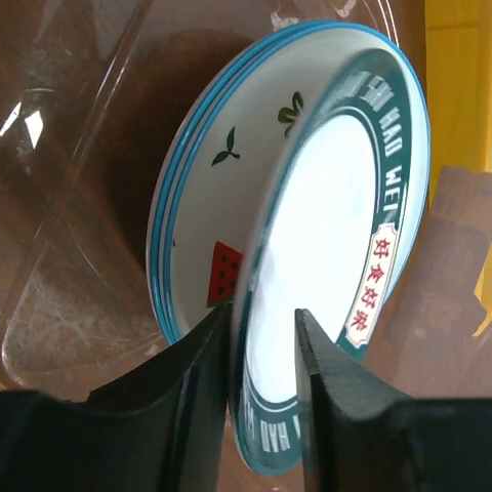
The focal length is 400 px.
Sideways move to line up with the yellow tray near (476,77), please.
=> I'd say 14.6 centimetres to the right.
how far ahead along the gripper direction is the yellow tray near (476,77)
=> That'd be 19.9 centimetres.
